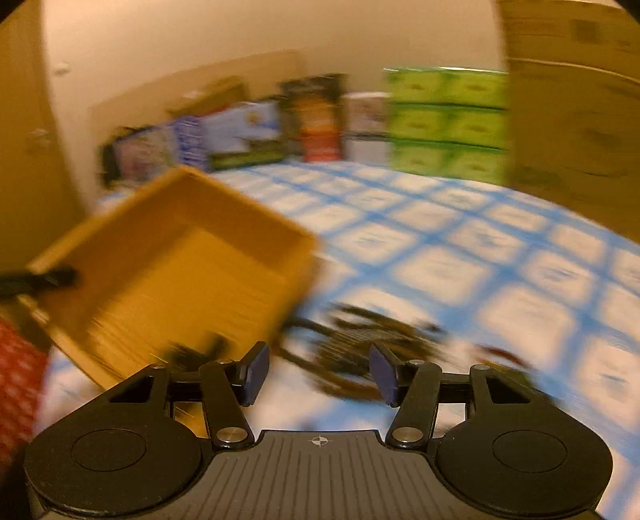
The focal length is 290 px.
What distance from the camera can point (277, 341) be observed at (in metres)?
0.278

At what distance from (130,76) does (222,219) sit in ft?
5.343

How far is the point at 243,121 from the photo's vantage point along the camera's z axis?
0.823 metres

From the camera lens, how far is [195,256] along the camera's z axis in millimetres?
334

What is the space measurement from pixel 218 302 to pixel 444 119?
1.822ft

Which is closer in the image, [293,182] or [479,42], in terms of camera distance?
[293,182]

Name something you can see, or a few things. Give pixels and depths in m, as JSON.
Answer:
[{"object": "tray", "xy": [181, 272], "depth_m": 0.311}, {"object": "beads", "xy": [360, 344], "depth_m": 0.243}]

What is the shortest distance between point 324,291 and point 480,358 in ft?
0.588

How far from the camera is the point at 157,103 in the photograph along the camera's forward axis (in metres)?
1.308

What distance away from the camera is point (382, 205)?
1.653ft

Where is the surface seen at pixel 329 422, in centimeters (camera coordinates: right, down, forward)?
(0.7, 10.8, 20.2)

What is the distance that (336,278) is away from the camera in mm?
349

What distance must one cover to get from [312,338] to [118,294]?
204 millimetres

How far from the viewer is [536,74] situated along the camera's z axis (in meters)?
0.323

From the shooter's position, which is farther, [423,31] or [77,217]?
[77,217]

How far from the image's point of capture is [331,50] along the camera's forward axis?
1.390 metres

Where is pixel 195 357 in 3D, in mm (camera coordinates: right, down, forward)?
(-105, 69, 231)

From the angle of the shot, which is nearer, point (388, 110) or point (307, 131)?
point (388, 110)
